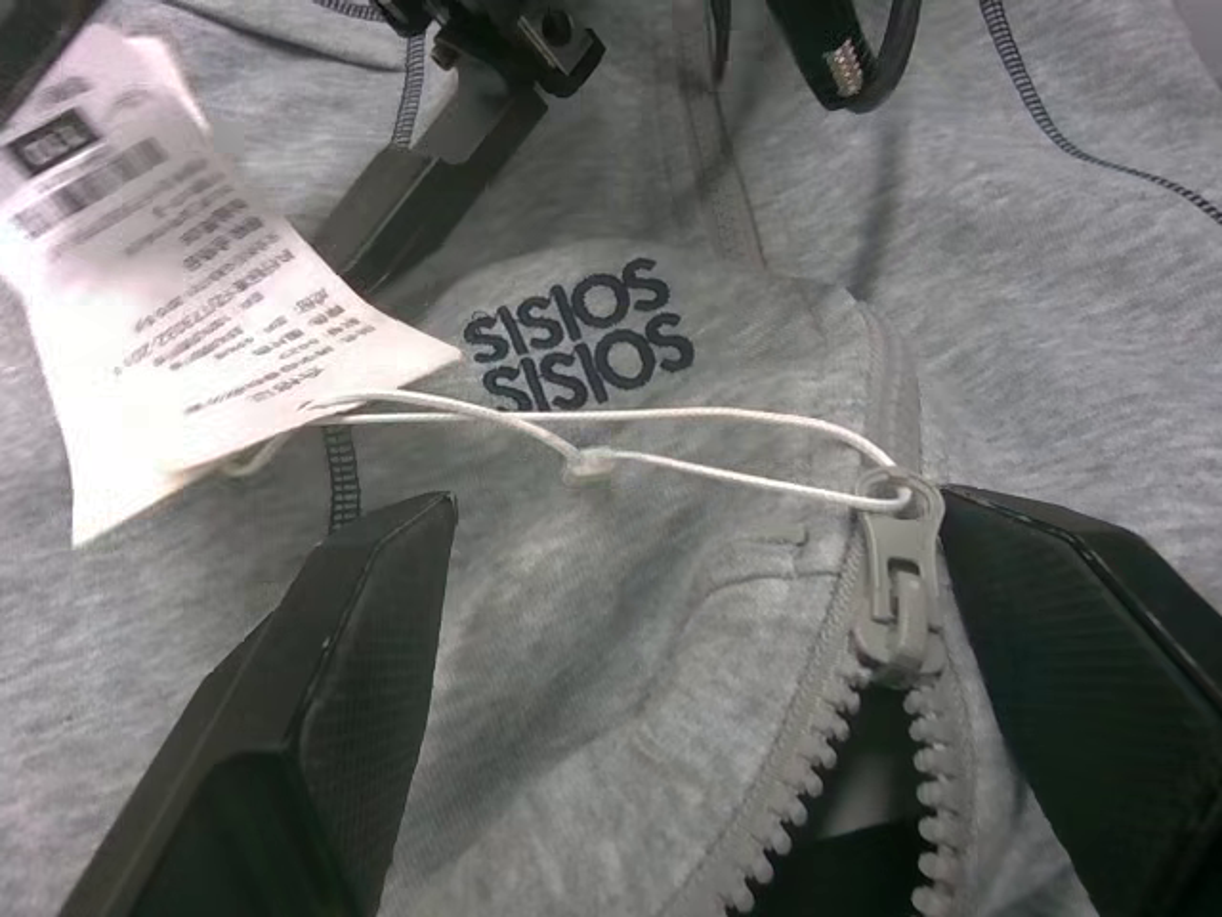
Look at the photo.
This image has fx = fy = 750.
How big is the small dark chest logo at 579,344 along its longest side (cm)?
3.8 cm
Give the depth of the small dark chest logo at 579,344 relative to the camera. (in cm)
14.0 cm
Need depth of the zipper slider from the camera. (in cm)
8.7 cm
